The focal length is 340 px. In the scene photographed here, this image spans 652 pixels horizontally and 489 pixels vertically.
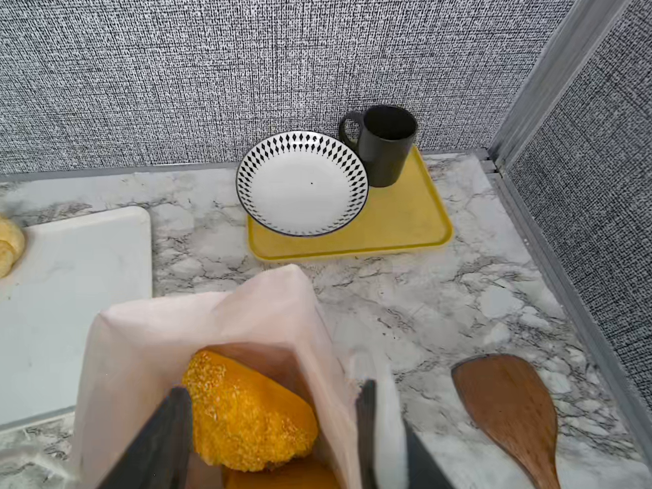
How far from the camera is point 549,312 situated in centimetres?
51.2

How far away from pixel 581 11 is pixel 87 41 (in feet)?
2.26

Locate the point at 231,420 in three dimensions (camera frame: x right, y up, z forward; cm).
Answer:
(-6.7, -11.3, 23.5)

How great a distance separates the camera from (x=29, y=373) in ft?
1.25

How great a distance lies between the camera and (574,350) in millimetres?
489

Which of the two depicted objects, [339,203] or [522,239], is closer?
[339,203]

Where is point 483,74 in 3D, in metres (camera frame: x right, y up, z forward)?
(0.251, 0.260, 0.578)

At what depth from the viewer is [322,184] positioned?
0.58 meters

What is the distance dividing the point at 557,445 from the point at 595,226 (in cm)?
29.5

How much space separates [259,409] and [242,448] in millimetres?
24

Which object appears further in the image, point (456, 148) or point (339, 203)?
point (456, 148)

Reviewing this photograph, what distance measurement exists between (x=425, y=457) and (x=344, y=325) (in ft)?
1.30

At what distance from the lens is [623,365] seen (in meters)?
0.54

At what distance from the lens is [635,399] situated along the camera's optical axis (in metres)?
0.51

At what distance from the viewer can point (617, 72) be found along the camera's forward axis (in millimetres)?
497

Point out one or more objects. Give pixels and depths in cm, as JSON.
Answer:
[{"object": "wooden spatula", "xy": [511, 407], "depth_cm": 43.1}, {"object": "patterned bowl", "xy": [302, 184], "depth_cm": 57.4}, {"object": "yellow tray", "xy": [402, 230], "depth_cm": 55.4}, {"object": "black mug", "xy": [386, 143], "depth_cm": 51.2}]

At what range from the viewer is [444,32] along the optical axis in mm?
508

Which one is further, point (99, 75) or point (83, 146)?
point (83, 146)
